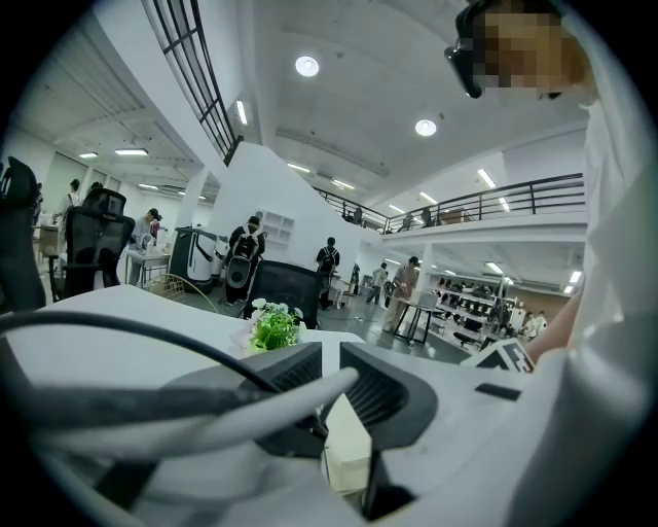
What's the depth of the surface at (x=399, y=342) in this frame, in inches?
101.4in.
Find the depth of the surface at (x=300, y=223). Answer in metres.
3.683m.
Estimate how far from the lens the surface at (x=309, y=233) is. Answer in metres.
3.770m.
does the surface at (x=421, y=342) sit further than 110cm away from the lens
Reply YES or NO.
YES.
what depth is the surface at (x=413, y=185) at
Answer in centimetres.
538.0cm.
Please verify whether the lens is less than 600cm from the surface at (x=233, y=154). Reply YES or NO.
YES.
